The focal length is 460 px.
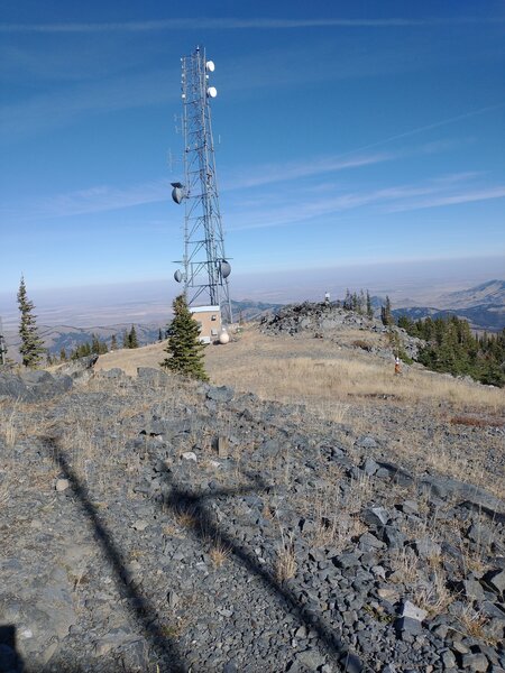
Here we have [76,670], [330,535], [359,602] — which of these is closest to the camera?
[76,670]

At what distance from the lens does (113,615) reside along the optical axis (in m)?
3.86

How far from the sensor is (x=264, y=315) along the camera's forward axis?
56438 mm

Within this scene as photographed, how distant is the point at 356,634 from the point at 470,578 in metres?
1.59

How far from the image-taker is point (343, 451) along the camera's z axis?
878 cm

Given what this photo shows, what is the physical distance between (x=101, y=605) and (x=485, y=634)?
10.7 ft

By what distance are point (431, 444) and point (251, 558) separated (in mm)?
8018

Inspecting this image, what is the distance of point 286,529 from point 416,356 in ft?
134

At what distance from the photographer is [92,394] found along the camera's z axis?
11.1 metres

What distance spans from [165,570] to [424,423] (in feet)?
38.2

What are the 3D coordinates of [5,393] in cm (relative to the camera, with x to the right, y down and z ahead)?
(-548, 125, 1016)

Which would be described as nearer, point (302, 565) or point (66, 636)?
point (66, 636)

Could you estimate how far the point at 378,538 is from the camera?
5293 mm

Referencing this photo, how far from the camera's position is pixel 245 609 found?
3.99 m

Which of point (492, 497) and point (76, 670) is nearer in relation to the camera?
point (76, 670)

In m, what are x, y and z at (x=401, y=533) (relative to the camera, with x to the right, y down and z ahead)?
(1.72, 2.28, 5.30)

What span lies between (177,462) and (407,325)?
7380cm

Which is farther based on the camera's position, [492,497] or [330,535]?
[492,497]

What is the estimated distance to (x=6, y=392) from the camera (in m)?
10.2

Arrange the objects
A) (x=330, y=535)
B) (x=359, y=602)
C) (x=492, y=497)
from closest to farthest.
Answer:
(x=359, y=602), (x=330, y=535), (x=492, y=497)

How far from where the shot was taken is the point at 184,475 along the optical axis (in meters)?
6.67

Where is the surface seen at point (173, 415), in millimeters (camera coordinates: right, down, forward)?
(-1638, 1638, 9500)

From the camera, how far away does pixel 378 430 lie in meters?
12.4
